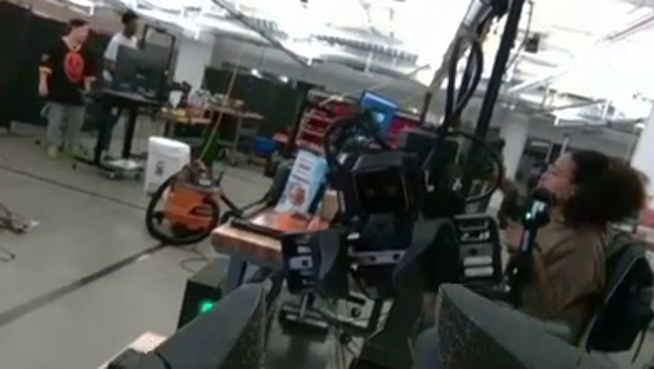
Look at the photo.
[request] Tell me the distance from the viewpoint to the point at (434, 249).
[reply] The point at (434, 249) sits about 43.4 cm away.
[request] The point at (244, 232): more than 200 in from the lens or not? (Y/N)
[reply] N
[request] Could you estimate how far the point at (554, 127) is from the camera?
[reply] 545.0 cm from the camera.
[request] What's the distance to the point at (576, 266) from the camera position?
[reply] The point at (576, 266) sits about 201.8 cm away.
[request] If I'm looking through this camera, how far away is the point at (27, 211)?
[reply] Maybe 456.9 cm.
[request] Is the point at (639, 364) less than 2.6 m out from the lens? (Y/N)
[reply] N
